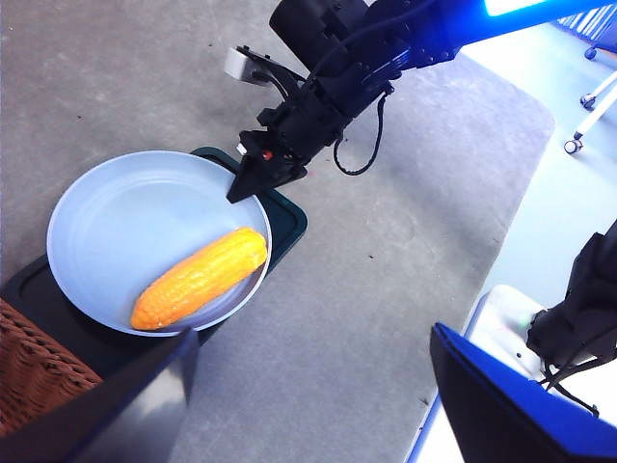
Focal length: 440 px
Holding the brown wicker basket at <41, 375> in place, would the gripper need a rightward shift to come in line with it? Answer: No
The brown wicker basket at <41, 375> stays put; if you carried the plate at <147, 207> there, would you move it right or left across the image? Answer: left
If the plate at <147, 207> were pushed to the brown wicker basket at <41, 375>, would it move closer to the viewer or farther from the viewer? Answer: closer
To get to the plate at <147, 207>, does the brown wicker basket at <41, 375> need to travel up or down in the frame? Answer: up
